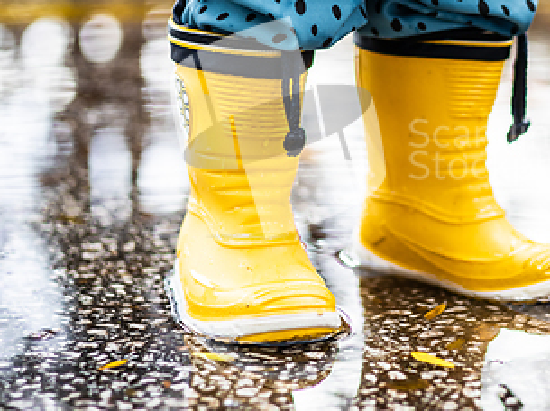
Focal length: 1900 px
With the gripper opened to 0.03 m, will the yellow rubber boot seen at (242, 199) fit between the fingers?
No.
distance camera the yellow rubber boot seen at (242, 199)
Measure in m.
1.29
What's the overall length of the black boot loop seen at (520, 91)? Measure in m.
0.08
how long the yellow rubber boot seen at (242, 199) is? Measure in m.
0.20
